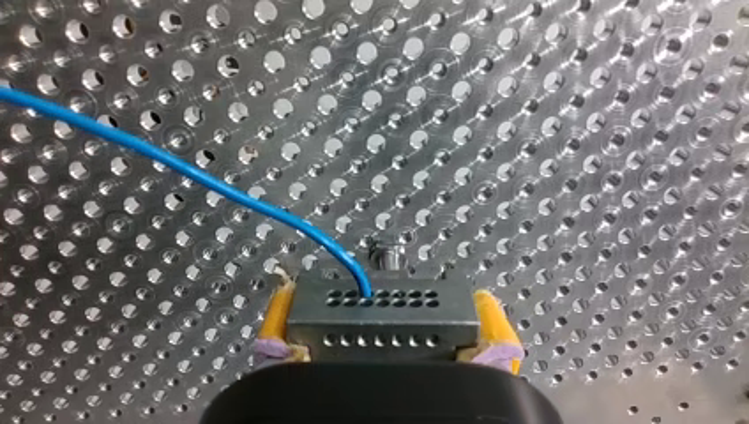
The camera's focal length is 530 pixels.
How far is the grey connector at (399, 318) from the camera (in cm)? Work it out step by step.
Real size ~ 5.2 cm
Edge pixels: (281, 315), (479, 321)
Apparent size = sqrt((479 - 281)**2 + (321 - 315)**2) = 198 px
Depth = focal length * real size / apparent size = 530 * 5.2 / 198 = 13.9 cm
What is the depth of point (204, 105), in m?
0.237
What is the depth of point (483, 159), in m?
0.250
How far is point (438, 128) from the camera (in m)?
0.243
